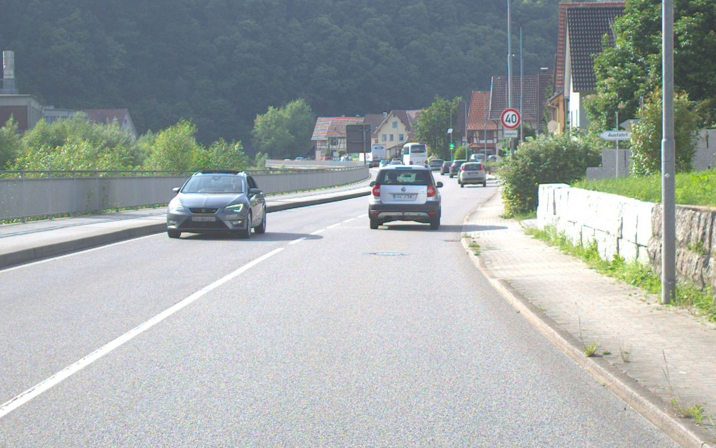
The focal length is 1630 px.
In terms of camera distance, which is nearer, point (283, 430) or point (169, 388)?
point (283, 430)

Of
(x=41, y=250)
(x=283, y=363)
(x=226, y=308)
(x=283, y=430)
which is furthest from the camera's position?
(x=41, y=250)

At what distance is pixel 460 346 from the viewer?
47.3ft

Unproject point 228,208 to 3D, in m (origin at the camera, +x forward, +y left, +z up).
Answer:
(35.40, 2.82, 0.33)

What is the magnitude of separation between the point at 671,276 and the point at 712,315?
3631 millimetres

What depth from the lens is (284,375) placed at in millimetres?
12206

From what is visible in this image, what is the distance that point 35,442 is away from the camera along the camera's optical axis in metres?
9.14

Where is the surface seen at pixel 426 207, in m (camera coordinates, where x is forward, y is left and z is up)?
(39.98, -1.68, 0.41)

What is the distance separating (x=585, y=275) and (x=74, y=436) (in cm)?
1410

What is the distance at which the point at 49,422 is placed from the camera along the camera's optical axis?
977cm

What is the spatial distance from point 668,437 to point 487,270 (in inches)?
610

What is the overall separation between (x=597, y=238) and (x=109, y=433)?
58.8 feet

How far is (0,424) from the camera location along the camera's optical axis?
974 centimetres

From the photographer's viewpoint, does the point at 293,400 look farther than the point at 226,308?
No

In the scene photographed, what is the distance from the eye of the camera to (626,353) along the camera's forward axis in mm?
12937

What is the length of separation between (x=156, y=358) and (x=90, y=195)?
30050 mm

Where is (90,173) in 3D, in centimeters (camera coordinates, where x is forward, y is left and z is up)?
(4266, 703, 132)

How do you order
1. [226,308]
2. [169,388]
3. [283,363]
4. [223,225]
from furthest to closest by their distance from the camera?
[223,225], [226,308], [283,363], [169,388]

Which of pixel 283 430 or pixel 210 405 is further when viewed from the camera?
pixel 210 405

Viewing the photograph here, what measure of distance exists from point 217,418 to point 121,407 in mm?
743

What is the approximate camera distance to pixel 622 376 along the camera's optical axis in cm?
1151

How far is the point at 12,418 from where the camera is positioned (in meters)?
9.92

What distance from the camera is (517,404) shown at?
35.6ft
